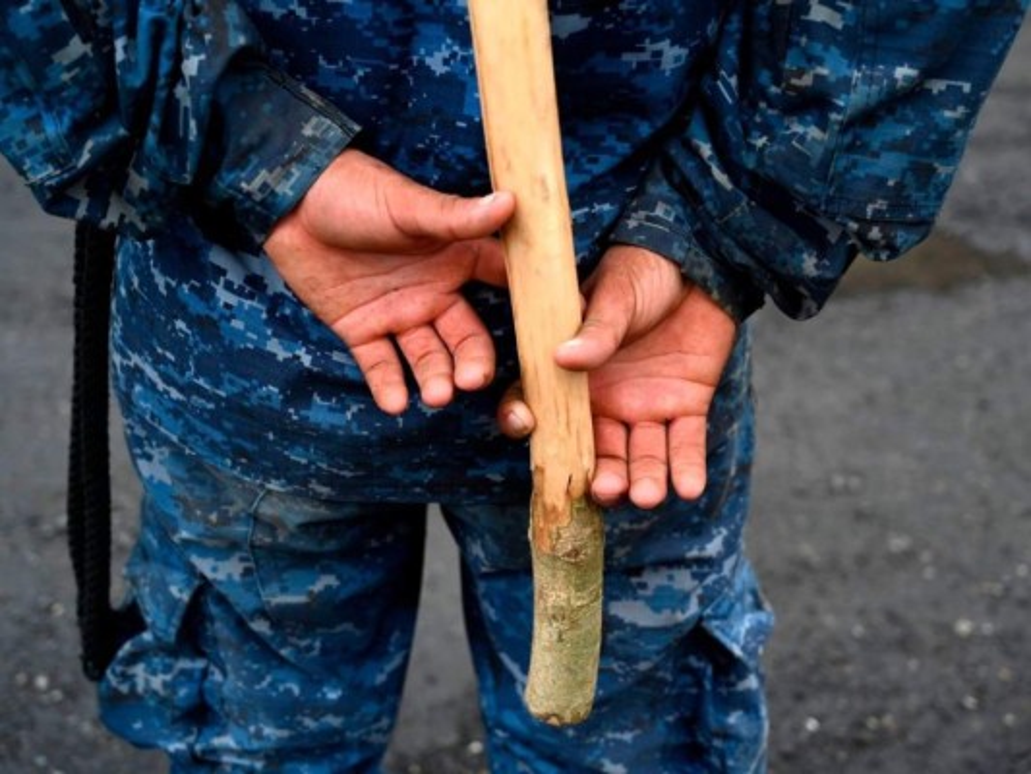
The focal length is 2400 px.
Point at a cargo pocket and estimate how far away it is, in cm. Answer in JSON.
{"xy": [157, 654], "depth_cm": 171.6}
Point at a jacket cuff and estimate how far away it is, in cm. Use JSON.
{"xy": [264, 153], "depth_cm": 142.1}
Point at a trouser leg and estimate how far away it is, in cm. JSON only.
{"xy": [647, 637], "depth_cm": 161.6}
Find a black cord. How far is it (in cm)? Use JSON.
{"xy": [91, 455], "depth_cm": 173.6}
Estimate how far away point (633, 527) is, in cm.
156.8
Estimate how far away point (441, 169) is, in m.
1.461
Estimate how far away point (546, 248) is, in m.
1.390
